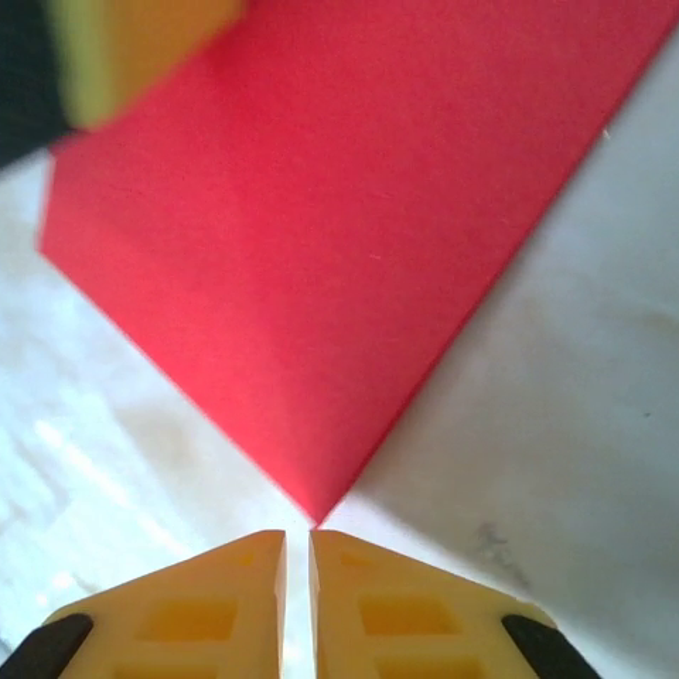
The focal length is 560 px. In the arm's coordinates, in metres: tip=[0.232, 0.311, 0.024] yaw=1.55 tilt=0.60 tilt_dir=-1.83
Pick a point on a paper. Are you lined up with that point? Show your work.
Paper: at (338, 239)
Going straight down, the gripper lands at: (341, 513)
Gap right in the image ≈ -0.001 m
Gap up in the image ≈ 0.051 m
Image right, in the arm's axes = (cos(yaw), sin(yaw)) = (cos(1.55), sin(1.55)) = (0.021, 1.000)
Image up, in the arm's axes = (-sin(yaw), cos(yaw)) = (-1.000, 0.021)
Move = gap right * image right + gap up * image up = -0.001 * (0.021, 1.000) + 0.051 * (-1.000, 0.021) = (-0.051, 0.000) m
Target = tip + move = (0.232, 0.311) + (-0.051, 0.000) = (0.181, 0.311) m
Distance to move = sqrt((-0.051)^2 + 0.000^2) = 0.051 m
Lined up (within 0.02 m)? 0.051 >= 0.02, so no
